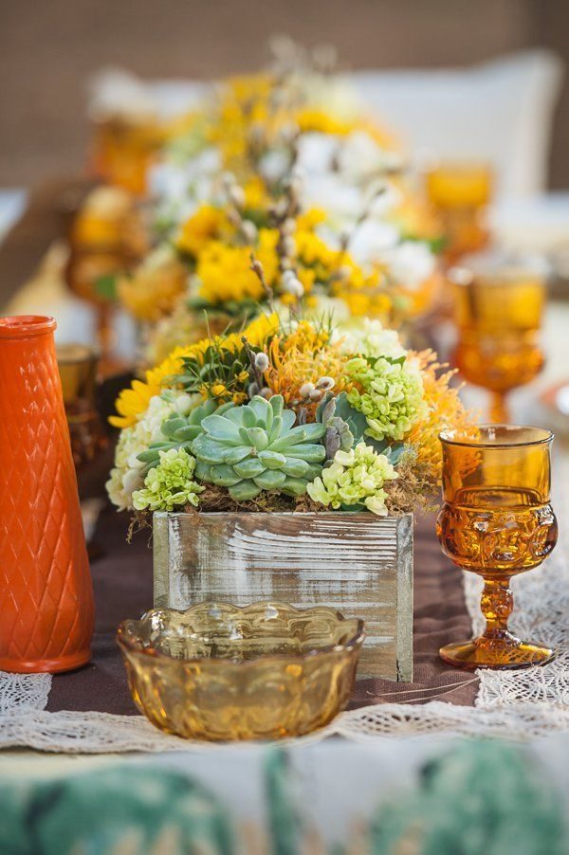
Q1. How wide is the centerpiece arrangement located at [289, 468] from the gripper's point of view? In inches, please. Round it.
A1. approximately 7 in

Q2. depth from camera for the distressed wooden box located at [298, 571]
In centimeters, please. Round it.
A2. approximately 105 cm

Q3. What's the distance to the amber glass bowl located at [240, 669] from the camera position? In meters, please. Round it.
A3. approximately 0.93 m

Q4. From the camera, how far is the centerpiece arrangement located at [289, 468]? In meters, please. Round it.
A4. approximately 1.04 m

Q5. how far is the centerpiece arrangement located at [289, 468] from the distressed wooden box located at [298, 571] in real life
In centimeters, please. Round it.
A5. approximately 6 cm

